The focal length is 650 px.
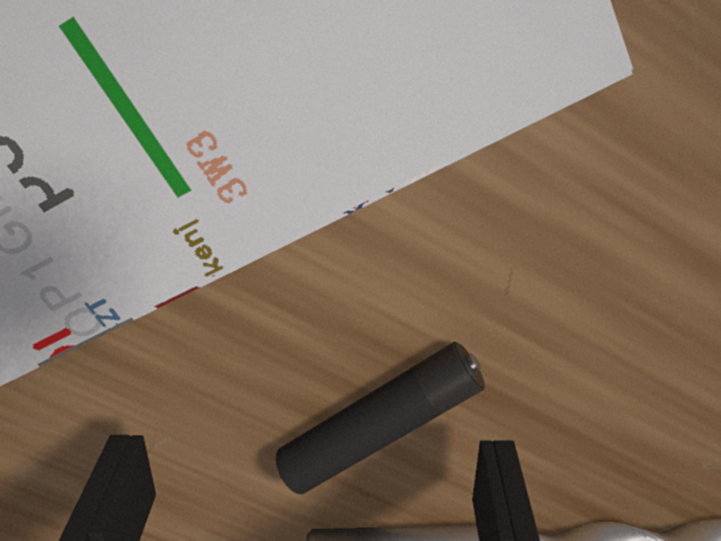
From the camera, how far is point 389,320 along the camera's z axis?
0.125 metres

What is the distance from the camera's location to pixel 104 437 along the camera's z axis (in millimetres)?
138

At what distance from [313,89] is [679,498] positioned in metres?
0.120

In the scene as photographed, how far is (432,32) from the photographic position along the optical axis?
0.091 metres

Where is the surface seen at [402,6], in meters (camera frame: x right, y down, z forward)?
(0.006, -0.036, 0.090)

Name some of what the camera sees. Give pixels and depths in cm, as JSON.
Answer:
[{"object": "battery", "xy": [380, 418], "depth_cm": 12.3}]

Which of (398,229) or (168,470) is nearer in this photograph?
(398,229)

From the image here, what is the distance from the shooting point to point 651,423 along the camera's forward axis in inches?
5.33

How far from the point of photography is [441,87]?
9.5cm

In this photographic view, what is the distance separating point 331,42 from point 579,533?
0.385 feet

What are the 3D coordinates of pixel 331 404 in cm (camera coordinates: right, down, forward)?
(-0.6, 2.7, 13.4)

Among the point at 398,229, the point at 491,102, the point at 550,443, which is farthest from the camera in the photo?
the point at 550,443

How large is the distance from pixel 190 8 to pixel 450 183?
0.049 metres

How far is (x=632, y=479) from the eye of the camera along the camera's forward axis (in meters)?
0.142

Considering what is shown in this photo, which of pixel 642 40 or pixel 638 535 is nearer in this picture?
pixel 642 40

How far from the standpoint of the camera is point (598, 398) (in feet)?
0.435

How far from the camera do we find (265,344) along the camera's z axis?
0.127 meters
